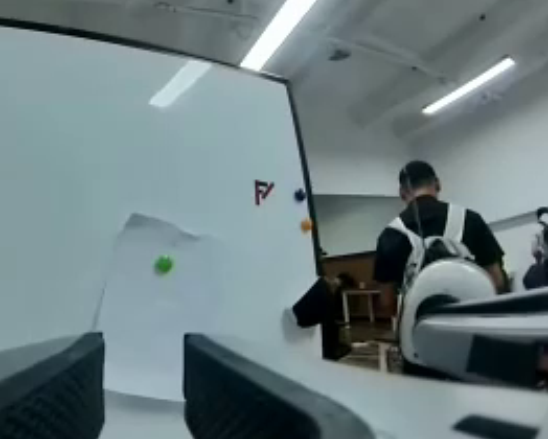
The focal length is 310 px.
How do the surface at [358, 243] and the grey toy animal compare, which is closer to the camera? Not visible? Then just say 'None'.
None
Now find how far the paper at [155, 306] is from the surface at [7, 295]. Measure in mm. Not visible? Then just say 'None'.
251 millimeters
